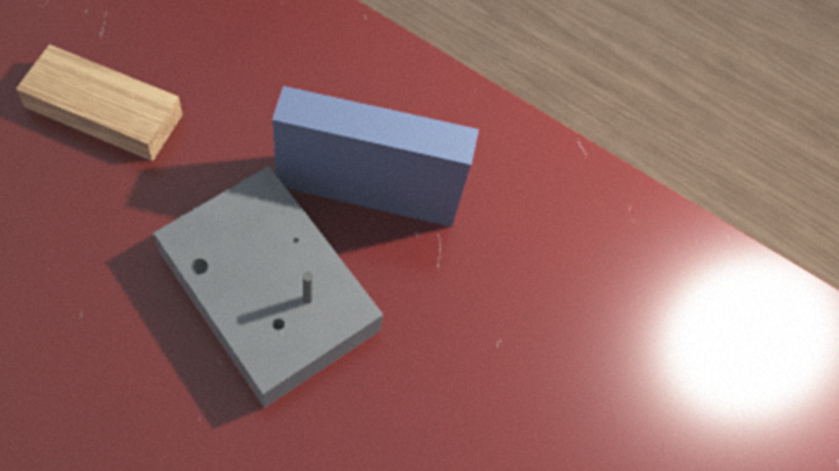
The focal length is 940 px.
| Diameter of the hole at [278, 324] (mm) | 9mm |
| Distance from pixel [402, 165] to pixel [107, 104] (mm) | 250mm |
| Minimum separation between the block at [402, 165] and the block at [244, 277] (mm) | 4mm |
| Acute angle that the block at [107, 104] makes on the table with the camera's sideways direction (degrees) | 22° |
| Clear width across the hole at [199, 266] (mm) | 13mm |
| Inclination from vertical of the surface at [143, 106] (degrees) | 90° |
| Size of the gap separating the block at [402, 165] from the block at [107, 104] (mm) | 96mm |
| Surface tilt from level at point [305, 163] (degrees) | 90° |
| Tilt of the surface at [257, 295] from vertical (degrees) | 90° |
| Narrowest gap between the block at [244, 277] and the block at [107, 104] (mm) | 74mm |
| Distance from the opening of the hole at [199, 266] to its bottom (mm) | 9mm |
